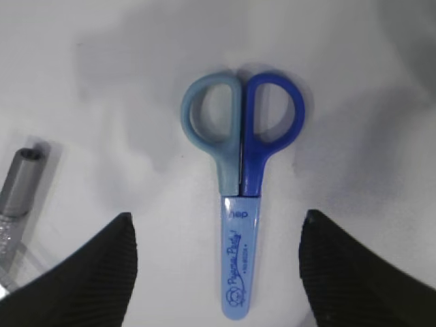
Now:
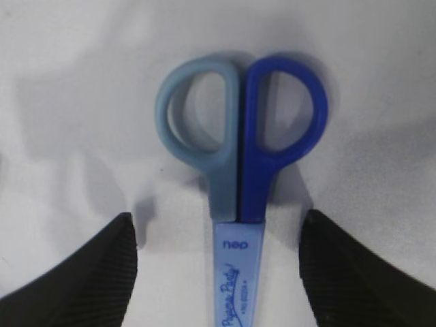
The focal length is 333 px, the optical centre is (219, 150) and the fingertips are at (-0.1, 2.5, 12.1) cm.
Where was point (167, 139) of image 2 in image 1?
[189, 133]
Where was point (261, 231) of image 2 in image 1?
[257, 203]
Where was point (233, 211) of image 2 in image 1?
[236, 187]
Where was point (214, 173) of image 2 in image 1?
[223, 157]
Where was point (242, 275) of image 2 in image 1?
[243, 239]
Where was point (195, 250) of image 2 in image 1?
[207, 220]
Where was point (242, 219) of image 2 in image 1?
[243, 193]
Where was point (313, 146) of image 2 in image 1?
[295, 138]
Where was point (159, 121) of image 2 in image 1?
[183, 119]
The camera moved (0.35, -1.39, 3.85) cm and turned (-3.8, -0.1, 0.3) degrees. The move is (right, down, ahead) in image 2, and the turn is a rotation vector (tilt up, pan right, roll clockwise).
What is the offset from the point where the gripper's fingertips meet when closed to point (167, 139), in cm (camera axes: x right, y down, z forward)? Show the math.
Match in image 1: (189, 133)
Lens distortion: small
Corrected for the turn = (189, 133) rotated by (3.8, 0.1, -0.3) degrees = (189, 111)
Parallax in y = 111 − 139 = -28 px
Pixels from centre = 111 − 150 = -39 px
Depth = (focal length × move down − pixels from centre × move ahead) / parallax = (333 × (-1.39) − (-39) × 3.85) / (-28) = (-462.87 − (-150.15)) / (-28) = -312.72 / (-28) = 11.2 cm
Right of the camera = (x − centre x) × depth / focal length = (167 − 219) × 11.2 / 333 = -1.7 cm
Down from the camera = (y − centre y) × depth / focal length = (139 − 150) × 11.2 / 333 = -0.4 cm
From the fingertips = (right, down, depth) − fingertips = (-1.7, -0.4, 11.2) − (-0.1, 2.5, 12.1) = (-1.6, -2.9, -0.9) cm
Between the fingers? no
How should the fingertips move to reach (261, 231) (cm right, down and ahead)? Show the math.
Match in image 1: (257, 203)
Lens distortion: small
Corrected for the turn = (257, 203) rotated by (3.8, 0.1, -0.3) degrees = (257, 180)
Parallax in y = 180 − 231 = -51 px
Pixels from centre = 180 − 150 = 30 px
Depth = (focal length × move down − pixels from centre × move ahead) / parallax = (333 × (-1.39) − 30 × 3.85) / (-51) = (-462.87 − 115.5) / (-51) = -578.37 / (-51) = 11.3 cm
Right of the camera = (x − centre x) × depth / focal length = (261 − 219) × 11.3 / 333 = 1.4 cm
Down from the camera = (y − centre y) × depth / focal length = (231 − 150) × 11.3 / 333 = 2.7 cm
From the fingertips = (right, down, depth) − fingertips = (1.4, 2.7, 11.3) − (-0.1, 2.5, 12.1) = (1.5, 0.2, -0.8) cm
Between the fingers? yes
